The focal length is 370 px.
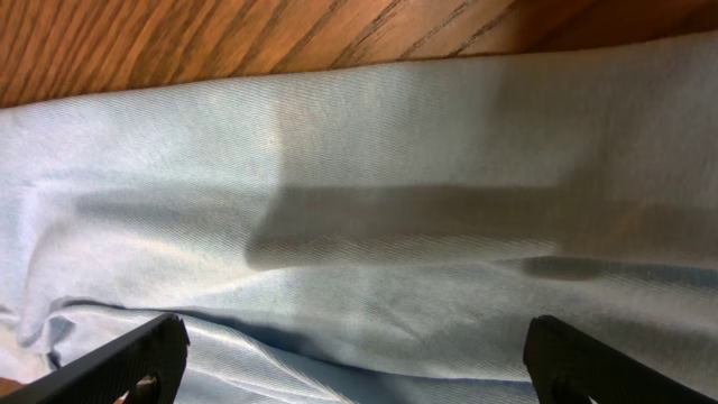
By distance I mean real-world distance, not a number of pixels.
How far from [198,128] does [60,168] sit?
92 millimetres

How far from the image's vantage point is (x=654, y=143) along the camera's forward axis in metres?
0.083

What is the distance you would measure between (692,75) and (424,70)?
0.056 m

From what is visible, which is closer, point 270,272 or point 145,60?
point 145,60

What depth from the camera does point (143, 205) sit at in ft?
0.521

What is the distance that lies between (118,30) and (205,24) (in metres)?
0.037

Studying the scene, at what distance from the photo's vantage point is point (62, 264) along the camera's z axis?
20.5 centimetres

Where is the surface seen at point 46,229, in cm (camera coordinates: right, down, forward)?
(-17.0, 1.6, 19.7)

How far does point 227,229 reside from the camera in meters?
0.147

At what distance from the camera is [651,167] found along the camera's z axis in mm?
86

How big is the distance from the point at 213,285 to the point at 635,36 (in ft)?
0.548

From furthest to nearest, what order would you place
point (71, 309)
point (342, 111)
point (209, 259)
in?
point (71, 309)
point (209, 259)
point (342, 111)

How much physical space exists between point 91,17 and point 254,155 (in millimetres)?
71

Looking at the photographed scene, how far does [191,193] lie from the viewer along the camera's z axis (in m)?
0.144

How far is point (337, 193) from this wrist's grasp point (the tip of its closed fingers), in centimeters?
4.6

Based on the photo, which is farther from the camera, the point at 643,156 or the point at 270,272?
the point at 270,272

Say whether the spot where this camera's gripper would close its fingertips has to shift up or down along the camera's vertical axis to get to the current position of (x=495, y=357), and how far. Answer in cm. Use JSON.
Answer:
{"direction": "down", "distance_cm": 2.1}

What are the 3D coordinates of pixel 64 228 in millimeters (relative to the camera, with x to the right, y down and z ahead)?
(-153, 15, 189)

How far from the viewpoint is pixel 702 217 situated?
87 mm

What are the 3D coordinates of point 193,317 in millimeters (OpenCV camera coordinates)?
(-81, 58, 182)

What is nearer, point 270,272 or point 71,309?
point 270,272

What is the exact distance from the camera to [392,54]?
0.311 feet

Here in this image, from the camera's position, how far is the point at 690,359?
0.345 ft

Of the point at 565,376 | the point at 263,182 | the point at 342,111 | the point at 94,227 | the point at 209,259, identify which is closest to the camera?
the point at 565,376

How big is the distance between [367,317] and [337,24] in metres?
0.104

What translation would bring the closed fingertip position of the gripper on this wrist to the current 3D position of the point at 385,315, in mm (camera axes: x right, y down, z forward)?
(12, 9, 45)

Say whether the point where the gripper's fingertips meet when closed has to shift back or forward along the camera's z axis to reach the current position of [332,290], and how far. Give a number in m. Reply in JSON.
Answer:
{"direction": "forward", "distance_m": 0.048}
